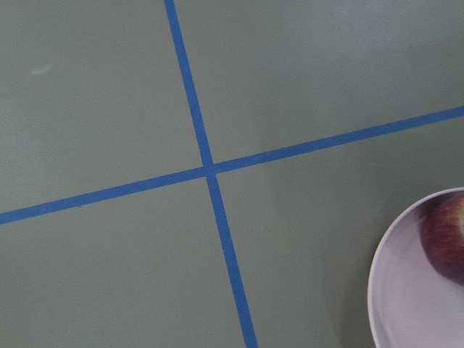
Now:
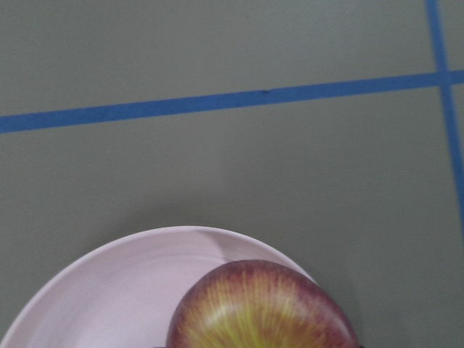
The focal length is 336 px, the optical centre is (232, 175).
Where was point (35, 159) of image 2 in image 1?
[340, 163]
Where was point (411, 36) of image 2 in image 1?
out of view
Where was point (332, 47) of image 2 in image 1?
out of view
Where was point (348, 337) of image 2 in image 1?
out of view
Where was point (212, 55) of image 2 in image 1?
[430, 88]
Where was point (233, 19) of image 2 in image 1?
[437, 65]
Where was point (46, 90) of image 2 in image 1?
[338, 122]
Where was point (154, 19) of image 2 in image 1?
[390, 72]
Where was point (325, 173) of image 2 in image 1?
out of view
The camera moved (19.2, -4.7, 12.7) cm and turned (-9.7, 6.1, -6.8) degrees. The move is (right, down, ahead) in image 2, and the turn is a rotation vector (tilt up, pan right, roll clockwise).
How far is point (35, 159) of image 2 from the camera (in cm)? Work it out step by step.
Match in image 1: (340, 163)
Lens distortion: small
Without the rotation = (340, 163) rotated by (9.7, -6.1, 6.8) degrees = (307, 117)
Disparity in x = 307 - 35 = 272 px
Pixels from centre = 307 - 232 = 75 px
Depth = (focal length · move right - pixels from centre · move ahead) / disparity = (336 · 19.2 - 75 · 12.7) / 272 = (6451.2 - 952.5) / 272 = 5498.7 / 272 = 20.2 cm
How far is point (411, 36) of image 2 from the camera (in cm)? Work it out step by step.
Match in image 1: out of view, so can't triangulate
Depth ≈ 23.9 cm
